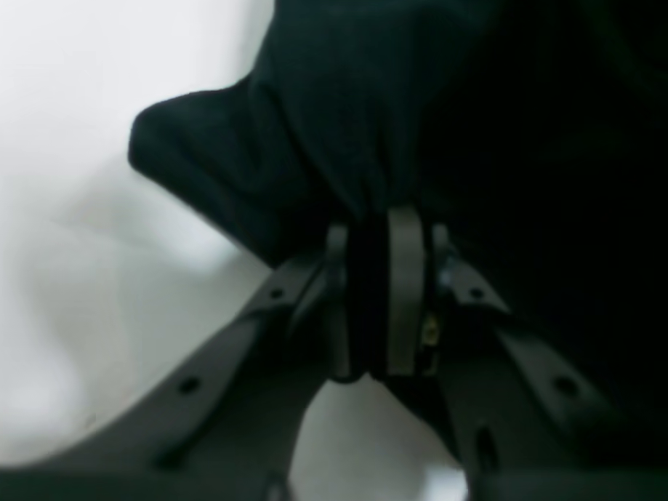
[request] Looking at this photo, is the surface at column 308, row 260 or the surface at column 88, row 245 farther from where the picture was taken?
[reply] the surface at column 88, row 245
